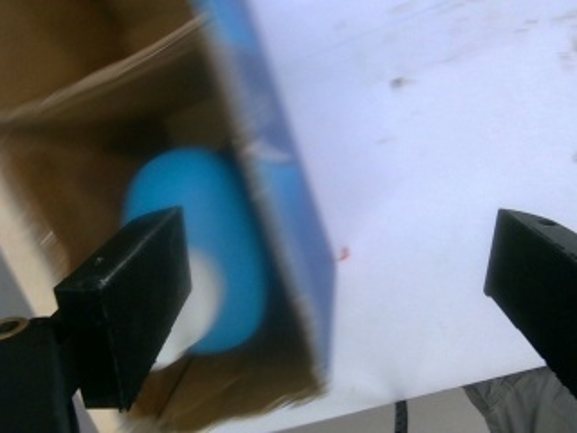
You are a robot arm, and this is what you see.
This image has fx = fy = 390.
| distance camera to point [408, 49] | 27.5 cm |
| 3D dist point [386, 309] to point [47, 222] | 25.0 cm |
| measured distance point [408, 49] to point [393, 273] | 16.9 cm |
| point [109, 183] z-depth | 21.8 cm |
